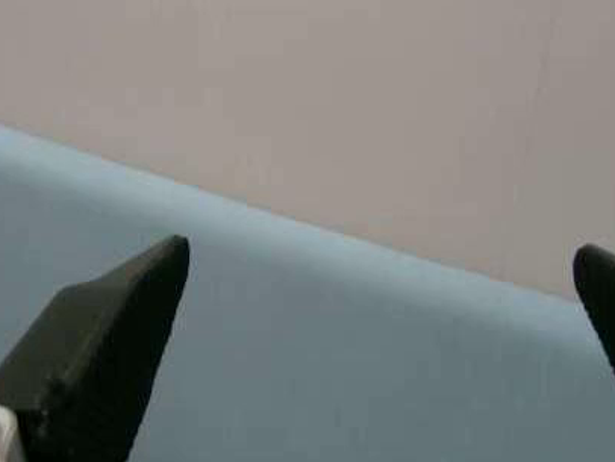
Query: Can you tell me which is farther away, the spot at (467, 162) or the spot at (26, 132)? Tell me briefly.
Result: The spot at (26, 132), I'd say.
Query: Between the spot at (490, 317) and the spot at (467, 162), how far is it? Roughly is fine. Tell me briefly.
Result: My estimate is 198 mm.
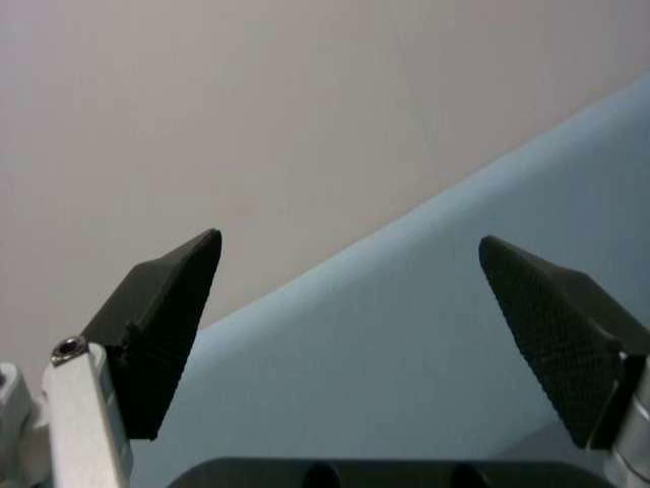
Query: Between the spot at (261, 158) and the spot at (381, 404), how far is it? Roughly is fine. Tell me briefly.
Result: My estimate is 436 mm.
